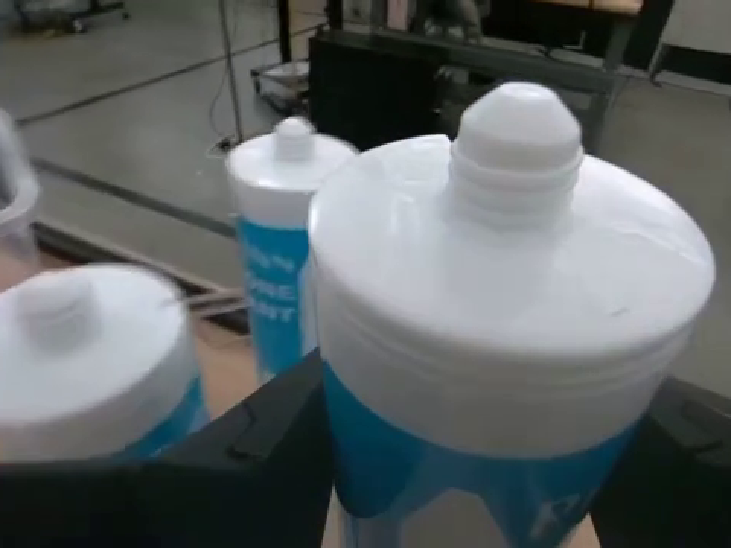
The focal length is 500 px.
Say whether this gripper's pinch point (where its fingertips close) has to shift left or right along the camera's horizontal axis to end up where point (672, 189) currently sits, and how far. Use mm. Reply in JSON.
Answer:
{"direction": "right", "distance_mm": 1574}

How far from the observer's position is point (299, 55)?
3309mm

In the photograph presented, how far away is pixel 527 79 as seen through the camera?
2.235m

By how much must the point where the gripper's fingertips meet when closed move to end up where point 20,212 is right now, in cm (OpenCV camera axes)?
(-20.2, -5.2, 16.7)

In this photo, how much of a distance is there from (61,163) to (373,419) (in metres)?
2.724

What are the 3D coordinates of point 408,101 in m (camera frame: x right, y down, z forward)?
(0.194, -0.757, 2.151)

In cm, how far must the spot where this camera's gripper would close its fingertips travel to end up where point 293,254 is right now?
9.2

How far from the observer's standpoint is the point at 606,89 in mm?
2121

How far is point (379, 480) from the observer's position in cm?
7.1

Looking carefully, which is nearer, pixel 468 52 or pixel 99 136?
pixel 468 52

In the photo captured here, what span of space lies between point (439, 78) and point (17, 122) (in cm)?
219.5

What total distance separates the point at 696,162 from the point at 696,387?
1833 millimetres

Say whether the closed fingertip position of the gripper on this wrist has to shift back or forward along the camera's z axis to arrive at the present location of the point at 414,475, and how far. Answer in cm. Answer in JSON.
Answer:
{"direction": "back", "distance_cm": 4.2}

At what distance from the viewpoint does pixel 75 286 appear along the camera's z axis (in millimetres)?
110

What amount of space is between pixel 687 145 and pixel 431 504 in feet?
11.644

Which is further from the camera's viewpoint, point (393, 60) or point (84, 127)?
point (84, 127)

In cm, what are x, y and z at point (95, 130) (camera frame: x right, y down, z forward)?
(-138.5, -74.1, 263.3)

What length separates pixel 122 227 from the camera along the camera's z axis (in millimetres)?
1974

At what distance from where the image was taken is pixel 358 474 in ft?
0.246

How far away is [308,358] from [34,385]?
57 mm

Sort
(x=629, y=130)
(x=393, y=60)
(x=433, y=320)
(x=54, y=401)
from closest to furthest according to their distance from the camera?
1. (x=433, y=320)
2. (x=54, y=401)
3. (x=393, y=60)
4. (x=629, y=130)

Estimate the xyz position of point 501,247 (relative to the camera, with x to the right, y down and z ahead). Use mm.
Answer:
(17, -3, 59)

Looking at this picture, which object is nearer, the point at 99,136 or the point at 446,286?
the point at 446,286

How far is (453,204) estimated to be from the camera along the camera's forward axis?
6.3 centimetres

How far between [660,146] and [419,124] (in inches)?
66.15

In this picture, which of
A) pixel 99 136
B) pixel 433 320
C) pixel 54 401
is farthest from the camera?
pixel 99 136

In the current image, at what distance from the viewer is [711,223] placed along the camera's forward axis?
7.216ft
